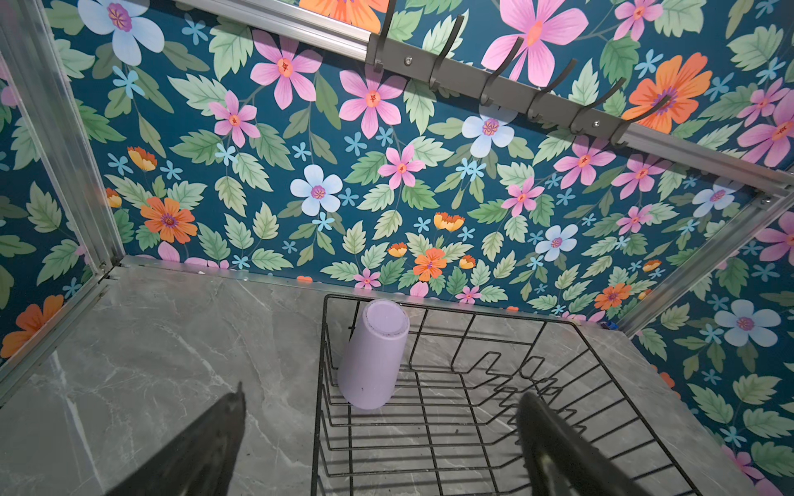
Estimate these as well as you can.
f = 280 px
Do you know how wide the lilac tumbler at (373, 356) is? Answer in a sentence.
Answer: Side to side, the width of the lilac tumbler at (373, 356) is about 3.0 in.
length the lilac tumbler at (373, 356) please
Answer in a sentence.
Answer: At full length, the lilac tumbler at (373, 356) measures close to 5.7 in.
